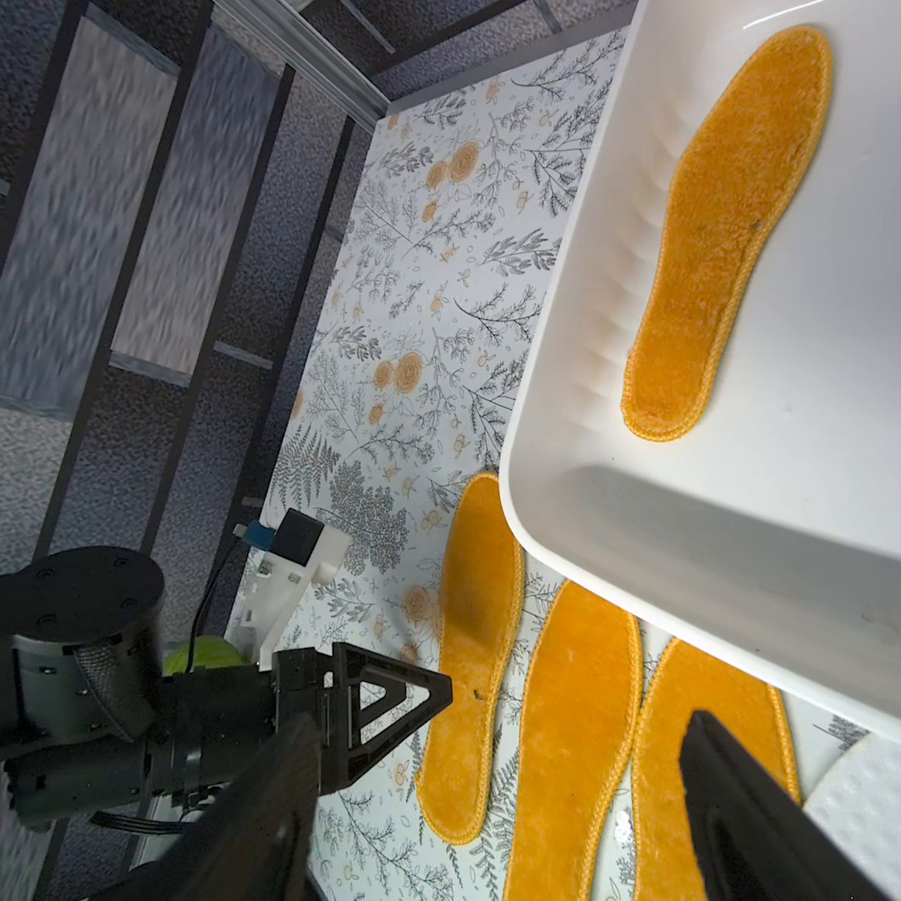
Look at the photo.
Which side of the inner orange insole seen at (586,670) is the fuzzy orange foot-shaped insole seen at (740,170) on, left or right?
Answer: right
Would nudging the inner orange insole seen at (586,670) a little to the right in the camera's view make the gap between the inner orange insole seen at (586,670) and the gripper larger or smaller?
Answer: larger
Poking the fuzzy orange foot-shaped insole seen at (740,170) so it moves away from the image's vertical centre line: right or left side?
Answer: left
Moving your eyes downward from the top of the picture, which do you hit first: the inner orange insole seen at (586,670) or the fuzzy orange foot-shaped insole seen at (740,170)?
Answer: the fuzzy orange foot-shaped insole
